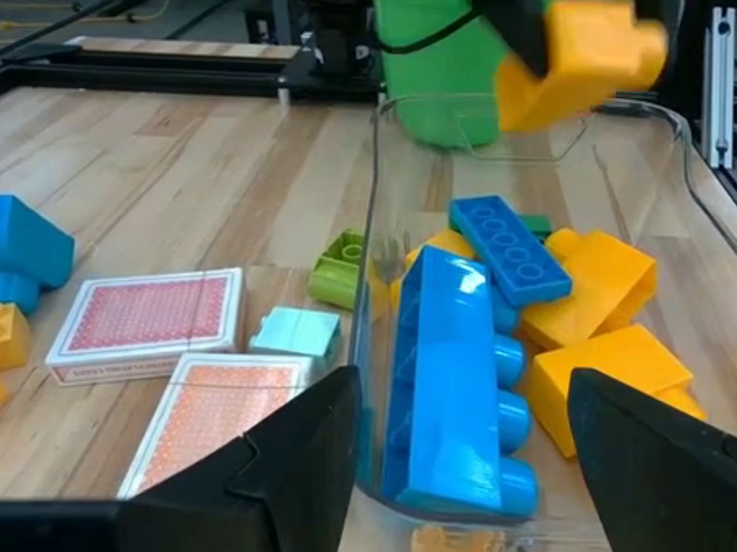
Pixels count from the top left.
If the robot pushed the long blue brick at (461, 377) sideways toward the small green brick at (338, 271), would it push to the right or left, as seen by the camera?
left
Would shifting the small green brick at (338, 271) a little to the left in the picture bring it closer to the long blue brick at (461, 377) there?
no
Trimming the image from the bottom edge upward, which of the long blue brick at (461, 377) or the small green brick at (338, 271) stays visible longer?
the small green brick
